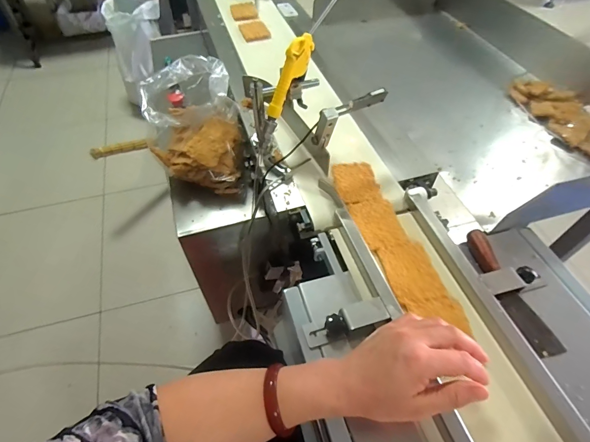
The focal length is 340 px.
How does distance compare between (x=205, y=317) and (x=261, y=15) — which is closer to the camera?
(x=261, y=15)

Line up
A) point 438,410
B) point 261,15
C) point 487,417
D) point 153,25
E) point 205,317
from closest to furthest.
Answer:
point 438,410, point 487,417, point 261,15, point 205,317, point 153,25

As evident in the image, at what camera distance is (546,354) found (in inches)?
16.31

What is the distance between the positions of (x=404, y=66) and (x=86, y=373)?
1.271m

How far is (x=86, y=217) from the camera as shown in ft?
4.784

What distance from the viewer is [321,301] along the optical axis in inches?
17.92

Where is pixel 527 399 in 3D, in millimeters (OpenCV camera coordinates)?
(254, 197, 379)

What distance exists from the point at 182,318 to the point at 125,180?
712mm

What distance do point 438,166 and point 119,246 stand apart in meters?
1.186

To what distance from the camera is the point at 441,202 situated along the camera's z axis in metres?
0.587

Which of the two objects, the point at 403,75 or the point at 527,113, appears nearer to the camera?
the point at 527,113

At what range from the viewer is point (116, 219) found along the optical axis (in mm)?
1426

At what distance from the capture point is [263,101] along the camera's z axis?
594 mm

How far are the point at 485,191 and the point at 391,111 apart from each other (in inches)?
9.74

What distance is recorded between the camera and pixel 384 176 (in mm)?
595

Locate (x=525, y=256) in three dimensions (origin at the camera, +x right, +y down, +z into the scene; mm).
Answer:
(331, 52, 507)

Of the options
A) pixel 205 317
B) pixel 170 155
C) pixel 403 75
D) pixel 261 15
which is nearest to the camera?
pixel 170 155

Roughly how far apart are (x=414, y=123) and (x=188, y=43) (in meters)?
0.875

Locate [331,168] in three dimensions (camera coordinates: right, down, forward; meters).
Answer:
(0.062, -0.088, 0.595)

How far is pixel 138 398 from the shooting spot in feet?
1.103

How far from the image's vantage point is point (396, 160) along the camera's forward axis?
0.628m

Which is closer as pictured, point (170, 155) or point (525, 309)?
point (525, 309)

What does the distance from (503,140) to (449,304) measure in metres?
0.400
